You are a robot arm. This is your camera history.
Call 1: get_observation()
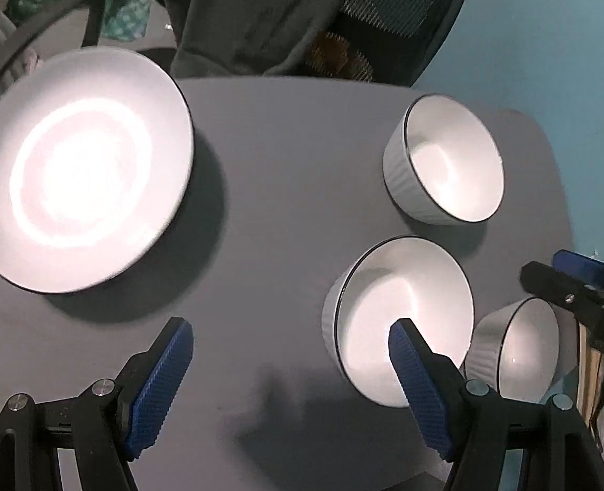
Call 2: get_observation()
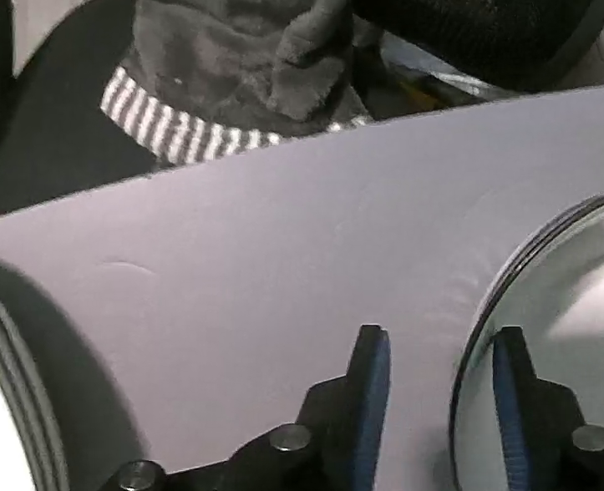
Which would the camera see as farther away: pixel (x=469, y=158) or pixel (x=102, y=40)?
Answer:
Pixel (x=102, y=40)
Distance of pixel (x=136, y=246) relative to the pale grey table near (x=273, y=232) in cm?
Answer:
5.4 centimeters
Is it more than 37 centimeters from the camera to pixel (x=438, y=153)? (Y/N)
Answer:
N
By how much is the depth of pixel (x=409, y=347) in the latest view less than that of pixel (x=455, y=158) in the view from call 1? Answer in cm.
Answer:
9.1 centimeters
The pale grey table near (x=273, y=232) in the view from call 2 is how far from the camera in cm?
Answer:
18.2 centimeters
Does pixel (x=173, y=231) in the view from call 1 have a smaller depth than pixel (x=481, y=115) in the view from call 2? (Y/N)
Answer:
N
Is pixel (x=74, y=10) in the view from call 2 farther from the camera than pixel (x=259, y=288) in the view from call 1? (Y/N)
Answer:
Y
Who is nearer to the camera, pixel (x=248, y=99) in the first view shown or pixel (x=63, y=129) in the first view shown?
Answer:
Pixel (x=63, y=129) in the first view shown
